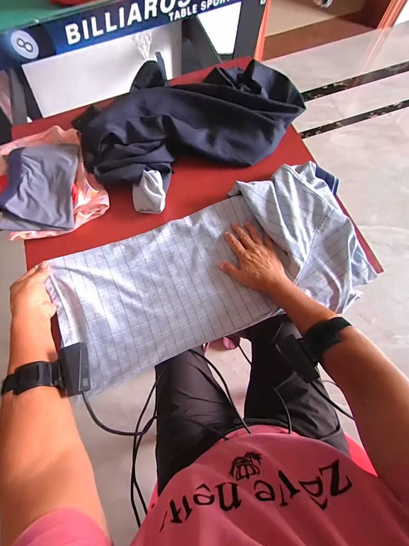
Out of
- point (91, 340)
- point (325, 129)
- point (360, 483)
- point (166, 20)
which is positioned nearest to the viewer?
point (360, 483)

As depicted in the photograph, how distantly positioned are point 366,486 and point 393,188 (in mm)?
1512

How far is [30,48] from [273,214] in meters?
0.757

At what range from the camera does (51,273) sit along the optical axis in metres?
0.425

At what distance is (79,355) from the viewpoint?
33.3cm

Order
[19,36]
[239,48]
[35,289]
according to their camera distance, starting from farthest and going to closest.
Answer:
[239,48]
[19,36]
[35,289]

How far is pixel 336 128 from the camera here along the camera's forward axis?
1196mm

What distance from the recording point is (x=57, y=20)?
0.548m

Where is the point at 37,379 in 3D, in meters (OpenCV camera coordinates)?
(-0.227, 0.145, 0.303)

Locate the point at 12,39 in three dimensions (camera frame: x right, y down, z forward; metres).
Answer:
(-0.470, -0.572, 0.547)

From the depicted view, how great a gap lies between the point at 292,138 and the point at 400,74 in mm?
1507

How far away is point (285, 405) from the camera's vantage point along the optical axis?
0.424m

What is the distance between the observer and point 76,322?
42.9 cm

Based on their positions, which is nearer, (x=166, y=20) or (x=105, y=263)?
(x=105, y=263)

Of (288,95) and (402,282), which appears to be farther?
(402,282)

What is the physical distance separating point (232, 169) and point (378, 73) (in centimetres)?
163.8

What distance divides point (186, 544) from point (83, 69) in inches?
70.18

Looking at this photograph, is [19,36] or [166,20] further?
[166,20]

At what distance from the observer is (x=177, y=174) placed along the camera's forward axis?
1.783ft

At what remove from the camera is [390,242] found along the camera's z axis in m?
1.005

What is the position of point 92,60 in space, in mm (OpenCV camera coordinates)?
(-587, -1115, 1170)

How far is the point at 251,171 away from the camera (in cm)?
53.8

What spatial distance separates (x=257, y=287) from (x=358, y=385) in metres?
0.205
